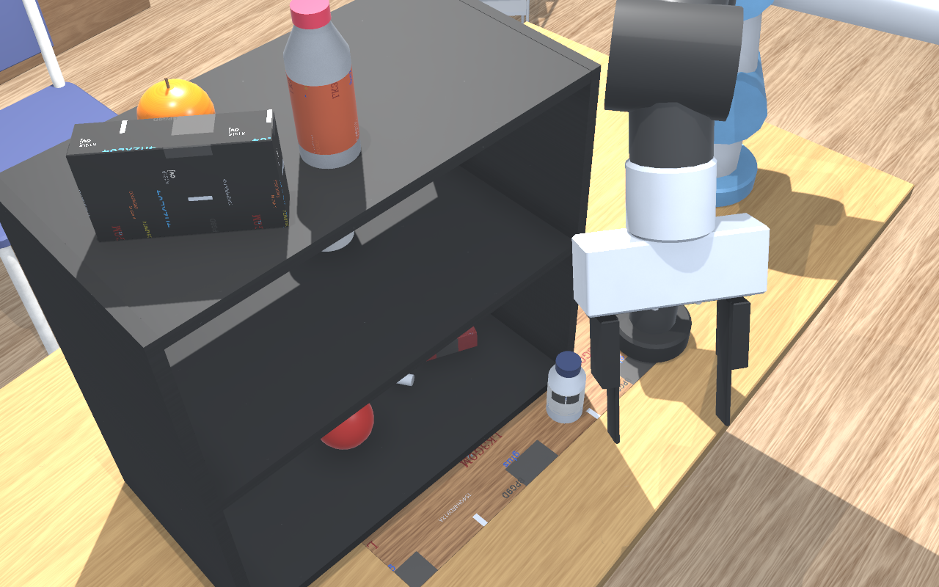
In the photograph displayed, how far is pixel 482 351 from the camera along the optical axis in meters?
1.281

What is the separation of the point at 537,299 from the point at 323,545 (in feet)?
1.255

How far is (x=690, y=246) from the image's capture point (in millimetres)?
727

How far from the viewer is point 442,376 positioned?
4.115 ft

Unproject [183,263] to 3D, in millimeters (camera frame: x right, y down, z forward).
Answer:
(-220, -23, 769)

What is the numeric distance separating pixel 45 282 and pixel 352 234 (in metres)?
0.340

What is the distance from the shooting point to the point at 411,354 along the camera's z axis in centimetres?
99.2

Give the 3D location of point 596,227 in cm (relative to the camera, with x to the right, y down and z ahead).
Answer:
(18.5, -9.5, 145.7)

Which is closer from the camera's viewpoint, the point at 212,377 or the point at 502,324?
the point at 212,377

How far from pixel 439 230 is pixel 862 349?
167.2cm

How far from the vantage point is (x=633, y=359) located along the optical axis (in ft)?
4.216

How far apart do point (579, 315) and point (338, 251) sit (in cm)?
38.8

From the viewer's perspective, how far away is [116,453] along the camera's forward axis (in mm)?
1096

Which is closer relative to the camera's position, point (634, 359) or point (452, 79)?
point (452, 79)

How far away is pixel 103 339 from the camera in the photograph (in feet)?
2.644

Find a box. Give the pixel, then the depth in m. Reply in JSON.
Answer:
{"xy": [180, 174], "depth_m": 0.747}

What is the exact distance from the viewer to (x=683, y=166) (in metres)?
0.693

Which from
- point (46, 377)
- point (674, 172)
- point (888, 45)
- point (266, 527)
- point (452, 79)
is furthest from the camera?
point (888, 45)
